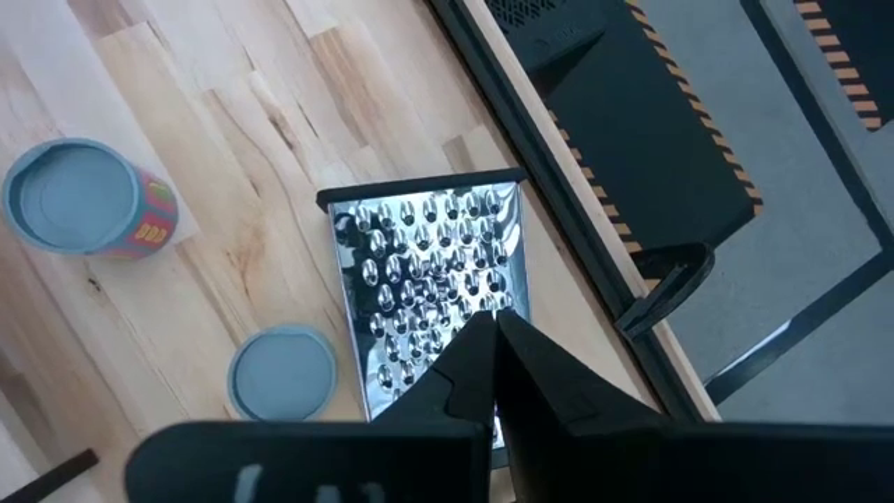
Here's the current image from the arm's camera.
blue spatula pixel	not visible
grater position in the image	column 435, row 285
